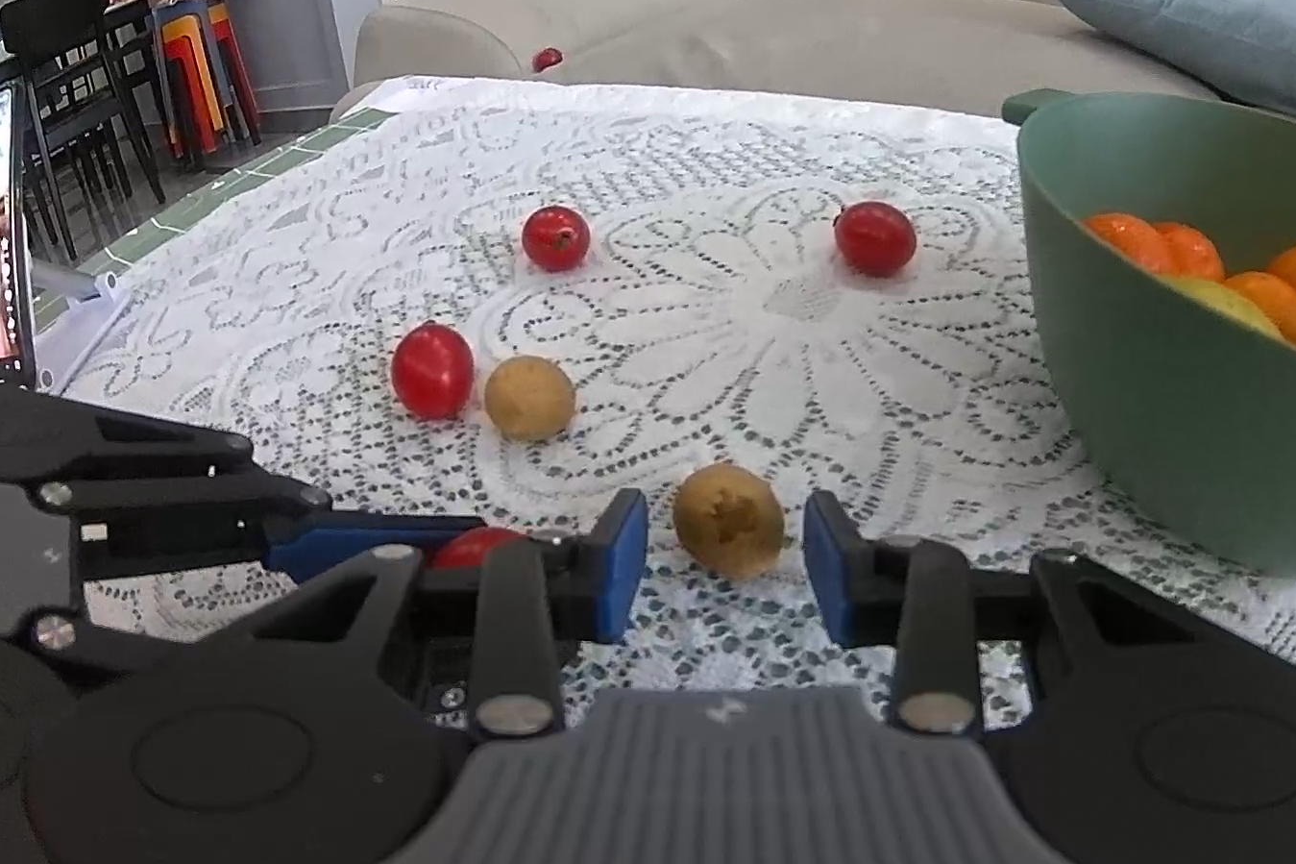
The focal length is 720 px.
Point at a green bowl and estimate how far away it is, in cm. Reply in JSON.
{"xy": [1267, 454], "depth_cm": 11.4}
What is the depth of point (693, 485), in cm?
16.7
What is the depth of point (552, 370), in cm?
21.4
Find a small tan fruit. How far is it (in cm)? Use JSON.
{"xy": [728, 519], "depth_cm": 16.1}
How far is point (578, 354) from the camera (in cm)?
25.8
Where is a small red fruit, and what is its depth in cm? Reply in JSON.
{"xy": [557, 237], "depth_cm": 29.6}
